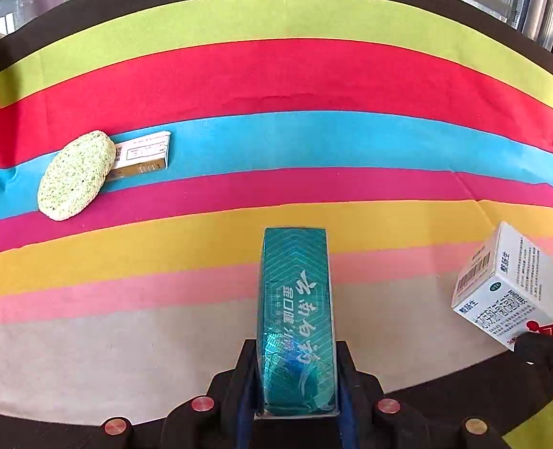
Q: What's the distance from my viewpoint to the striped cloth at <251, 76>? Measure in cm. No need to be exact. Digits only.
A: 24
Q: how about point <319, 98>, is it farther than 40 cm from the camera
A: no
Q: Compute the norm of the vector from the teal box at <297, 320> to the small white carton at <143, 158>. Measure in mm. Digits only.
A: 186
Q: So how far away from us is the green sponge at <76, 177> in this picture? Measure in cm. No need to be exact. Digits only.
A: 19
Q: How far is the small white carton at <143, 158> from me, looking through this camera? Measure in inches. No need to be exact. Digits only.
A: 8
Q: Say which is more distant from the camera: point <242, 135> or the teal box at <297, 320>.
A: point <242, 135>
